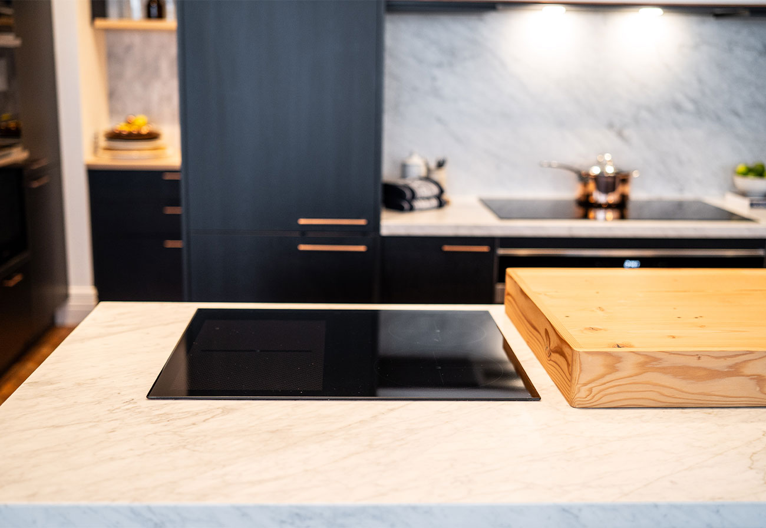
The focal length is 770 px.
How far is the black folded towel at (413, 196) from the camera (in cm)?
310.9
